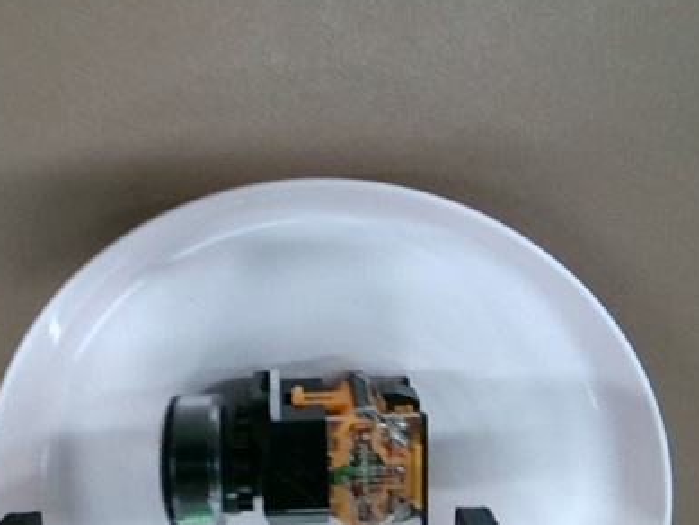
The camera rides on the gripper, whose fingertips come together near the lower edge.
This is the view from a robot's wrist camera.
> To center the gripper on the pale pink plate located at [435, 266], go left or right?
right
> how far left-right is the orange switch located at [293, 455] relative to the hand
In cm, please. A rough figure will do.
right by 1
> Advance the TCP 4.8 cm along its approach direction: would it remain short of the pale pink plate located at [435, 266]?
No.
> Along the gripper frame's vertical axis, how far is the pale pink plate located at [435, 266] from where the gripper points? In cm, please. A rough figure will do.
up by 6
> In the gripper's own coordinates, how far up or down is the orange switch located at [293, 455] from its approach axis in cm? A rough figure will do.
up by 1
